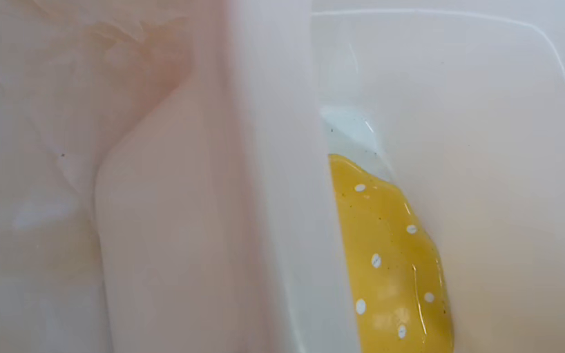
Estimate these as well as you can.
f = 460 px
[request] Quick one: depth of the spot at pixel x=523, y=22? Report lengths in centimeters. Write numbers in words.
[reply] nineteen centimetres
[request] what is distance of the spot at pixel x=69, y=126 to the camera
Report lengths in centimeters. Write numbers in words.
[reply] twenty-two centimetres
[request] What's the depth of the spot at pixel x=81, y=302 in this frame? Report lengths in centimeters. Write numbers in words.
[reply] twenty-one centimetres
[request] How far from the camera would you say the spot at pixel x=283, y=128 is? Report lengths in centimeters. Write numbers in words.
[reply] eight centimetres
[request] distance from camera to the spot at pixel x=109, y=101? Report lengths in centimeters. Write numbers in words.
[reply] twenty-three centimetres
[request] I'd like the distance from the camera to the spot at pixel x=323, y=253. Report lengths in centimeters. Write numbers in words.
[reply] eight centimetres
